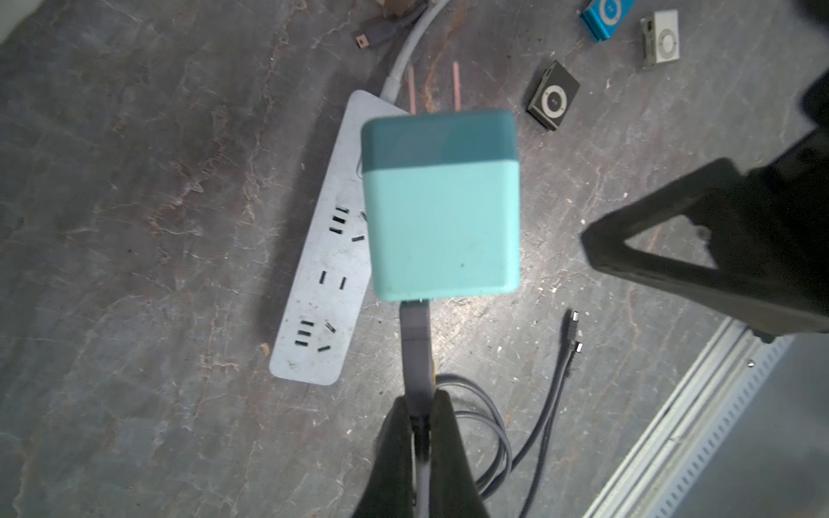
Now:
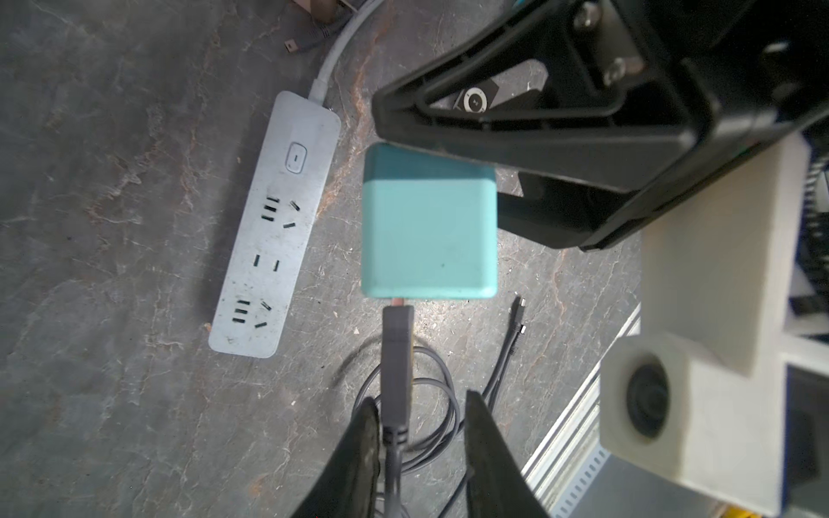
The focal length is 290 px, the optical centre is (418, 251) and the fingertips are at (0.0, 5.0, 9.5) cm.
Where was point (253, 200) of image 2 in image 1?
[321, 211]
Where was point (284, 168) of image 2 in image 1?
[355, 175]
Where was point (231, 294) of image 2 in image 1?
[295, 314]
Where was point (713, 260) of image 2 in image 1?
out of view
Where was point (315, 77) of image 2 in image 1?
[387, 74]
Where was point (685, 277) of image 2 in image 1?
out of view
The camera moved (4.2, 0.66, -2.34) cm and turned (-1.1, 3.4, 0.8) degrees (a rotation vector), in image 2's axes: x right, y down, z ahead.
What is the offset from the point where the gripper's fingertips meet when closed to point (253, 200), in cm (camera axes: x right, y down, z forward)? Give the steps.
Match in image 1: (321, 211)
Lens distortion: small
With the camera's turn undone = (321, 211) rotated by (1.1, -3.4, -0.8) degrees = (301, 206)
Shift in x = 301 - 253 = 48 px
Pixels from centre = 301 - 418 = -117 px
Depth = (focal length · move right - pixels from centre · move ahead) / shift = (290 · 4.2 - (-117) · (-2.34)) / 48 = (1218 - 273.78) / 48 = 944.22 / 48 = 19.7 cm
Right of the camera ≈ -11.3 cm
Down from the camera ≈ -3.2 cm
Offset = (right, down, depth) - fingertips = (-11.3, -3.2, 19.7) - (0.0, 5.0, 9.5) = (-11.3, -8.2, 10.2) cm
Would closing now pinch that exact spot? no
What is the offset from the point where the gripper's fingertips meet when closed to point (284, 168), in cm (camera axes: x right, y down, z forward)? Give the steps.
Match in image 1: (355, 175)
Lens distortion: small
With the camera's turn undone = (355, 175) rotated by (1.1, -3.4, -0.8) degrees = (335, 169)
Shift in x = 335 - 284 = 51 px
Pixels from centre = 335 - 418 = -83 px
Depth = (focal length · move right - pixels from centre · move ahead) / shift = (290 · 4.2 - (-83) · (-2.34)) / 51 = (1218 - 194.22) / 51 = 1023.78 / 51 = 20.1 cm
Right of the camera ≈ -9.4 cm
Down from the camera ≈ -5.4 cm
Offset = (right, down, depth) - fingertips = (-9.4, -5.4, 20.1) - (0.0, 5.0, 9.5) = (-9.4, -10.4, 10.6) cm
Would closing now pinch that exact spot? no
